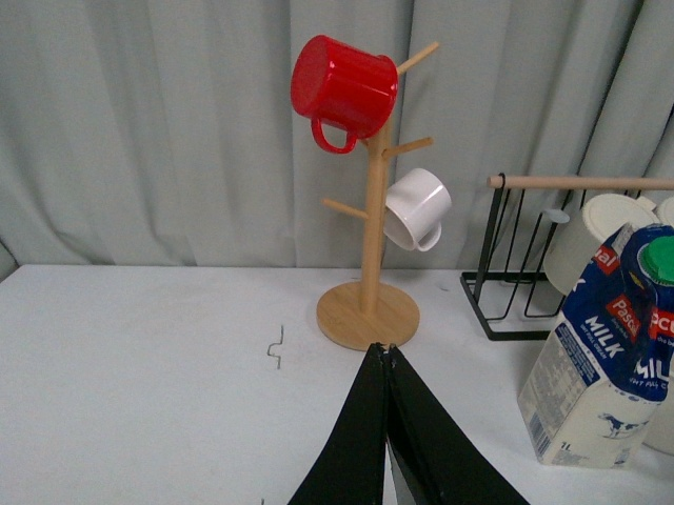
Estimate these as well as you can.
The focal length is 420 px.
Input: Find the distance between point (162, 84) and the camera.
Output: 17.7 in.
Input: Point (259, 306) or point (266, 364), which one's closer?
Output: Point (266, 364).
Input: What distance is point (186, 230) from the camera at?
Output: 22.4 in.
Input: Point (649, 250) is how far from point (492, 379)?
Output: 8.7 in.
